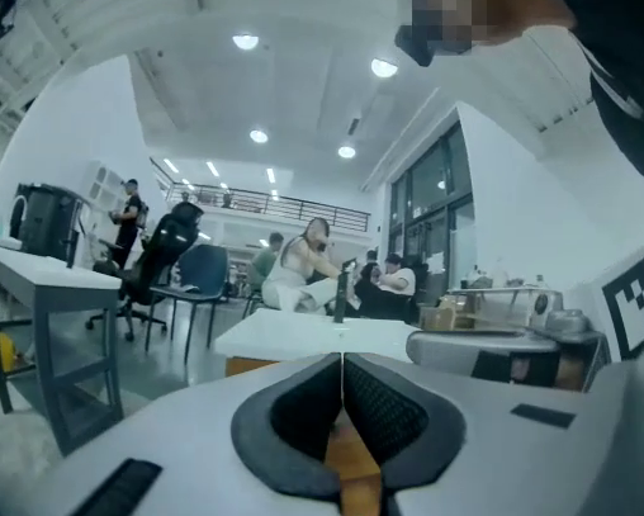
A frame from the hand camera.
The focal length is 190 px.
Q1. Could you estimate how far the point at (434, 266) is from the camera? No need to be exact.
A1. ~12 feet

Q2. Is the point at (486, 254) more than 3 feet from where the picture was taken? True or false?
A2. true

Q3. The point at (457, 148) — depth? No need to be exact.
A3. ~10 feet

Q4. dist the point at (486, 254) to the point at (446, 251)? No need to be exact.
A4. ~4 feet

Q5. Camera distance of the point at (446, 251)? No need to be exact.
A5. ~11 feet

Q6. In this picture, how far from the camera is the point at (453, 294)? No need to be exact.
A6. ~7 feet

Q7. Could you estimate how far the point at (316, 249) is from the camera? No need to be exact.
A7. ~5 feet

Q8. Find the distance between the point at (505, 188) and the camera. No need to be exact.
A8. ~6 feet

